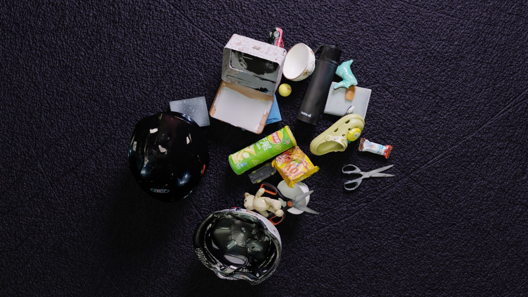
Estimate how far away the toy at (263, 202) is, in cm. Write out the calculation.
Edge pixels: (244, 194), (283, 211)
Physical size parallel to the image plane ≈ 13.6 cm
Size in pixels = √((283 − 244)² + (211 − 194)²) = 43 px
Focal length ≈ 380 px
Distance from the camera = focal length × physical size ÷ size in pixels = 380 × 13.6 ÷ 43 = 120.2 cm
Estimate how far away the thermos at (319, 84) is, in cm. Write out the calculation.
Edge pixels: (331, 45), (308, 123)
Physical size parallel to the image plane ≈ 25.5 cm
Size in pixels = √((331 − 308)² + (123 − 45)²) = 81 px
Distance from the camera = focal length × physical size ÷ size in pixels = 380 × 25.5 ÷ 81 = 119.6 cm
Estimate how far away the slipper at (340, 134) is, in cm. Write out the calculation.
Edge pixels: (314, 154), (362, 117)
Physical size parallel to the image plane ≈ 19.0 cm
Size in pixels = √((362 − 314)² + (154 − 117)²) = 61 px
Distance from the camera = focal length × physical size ÷ size in pixels = 380 × 19.0 ÷ 61 = 118.4 cm
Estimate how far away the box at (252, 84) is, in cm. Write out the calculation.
Edge pixels: (258, 40), (234, 126)
Physical size parallel to the image plane ≈ 27.1 cm
Size in pixels = √((258 − 234)² + (126 − 40)²) = 89 px
Distance from the camera = focal length × physical size ÷ size in pixels = 380 × 27.1 ÷ 89 = 115.7 cm
